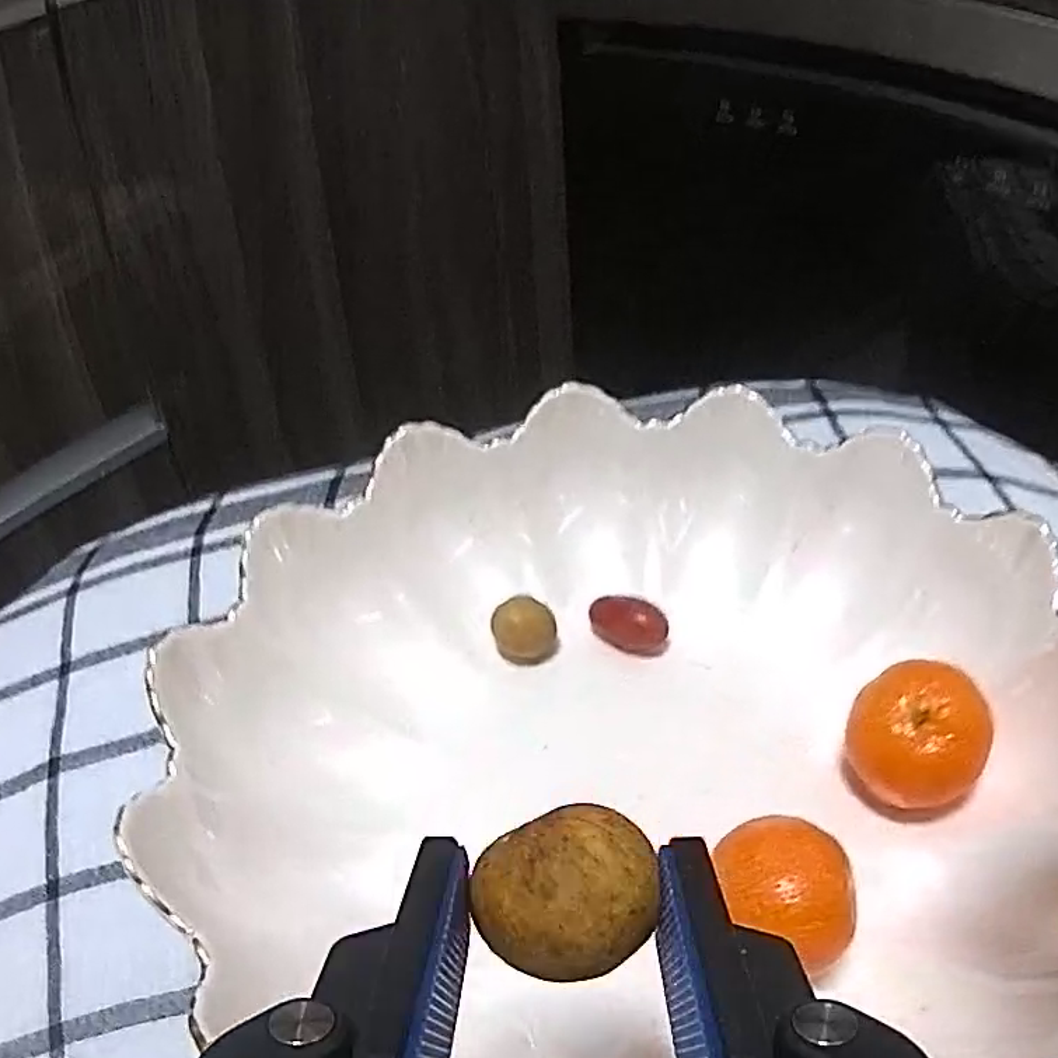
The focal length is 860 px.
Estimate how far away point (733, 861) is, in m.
0.205
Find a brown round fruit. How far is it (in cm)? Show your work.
Pixel: (566, 889)
Edges: (482, 938), (655, 855)
Size in pixels = √((655 − 482)² + (938 − 855)²) = 192 px
Physical size ≈ 2.6 cm
Depth = focal length × physical size ÷ size in pixels = 860 × 2.6 ÷ 192 = 11.6 cm
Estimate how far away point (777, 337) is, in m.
0.647
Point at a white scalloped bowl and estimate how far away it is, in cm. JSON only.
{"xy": [348, 718], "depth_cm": 27.4}
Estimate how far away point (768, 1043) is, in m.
0.078
